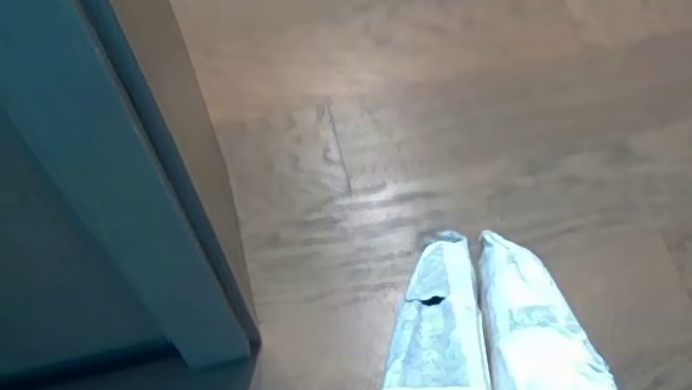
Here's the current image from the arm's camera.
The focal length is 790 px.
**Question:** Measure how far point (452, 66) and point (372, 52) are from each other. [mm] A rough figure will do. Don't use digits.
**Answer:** one hundred two millimetres

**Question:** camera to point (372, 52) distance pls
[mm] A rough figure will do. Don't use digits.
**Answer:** one thousand eight millimetres

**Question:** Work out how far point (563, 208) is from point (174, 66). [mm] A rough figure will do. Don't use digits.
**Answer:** four hundred fifty millimetres

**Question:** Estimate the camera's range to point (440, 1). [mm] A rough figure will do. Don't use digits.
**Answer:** one thousand forty-nine millimetres

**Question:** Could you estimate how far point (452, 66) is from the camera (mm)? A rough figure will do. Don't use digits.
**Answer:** nine hundred eighty-five millimetres

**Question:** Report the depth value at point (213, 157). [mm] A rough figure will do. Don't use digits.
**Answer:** seven hundred ninety-five millimetres

